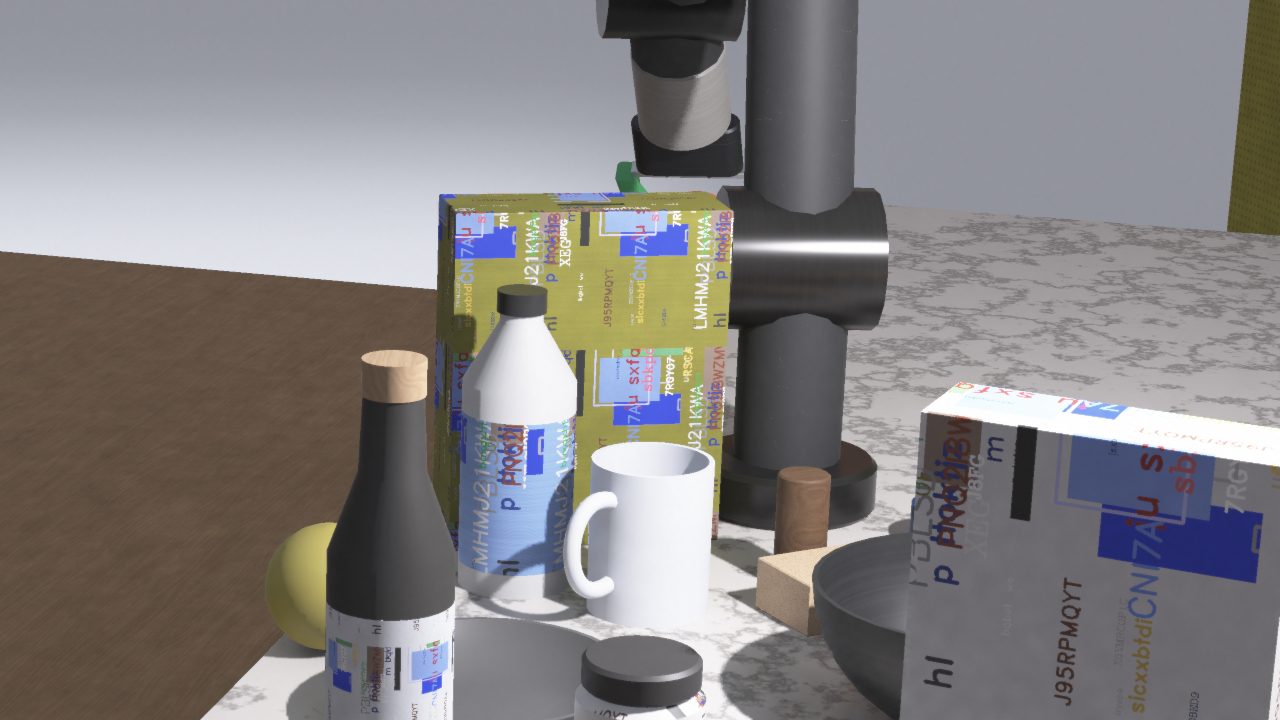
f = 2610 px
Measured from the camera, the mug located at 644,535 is 1.5 m away.
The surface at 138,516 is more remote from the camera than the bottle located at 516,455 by 2.9 m.
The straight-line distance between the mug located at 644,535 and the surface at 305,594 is 0.2 m.
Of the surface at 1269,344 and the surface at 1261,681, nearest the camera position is the surface at 1261,681.
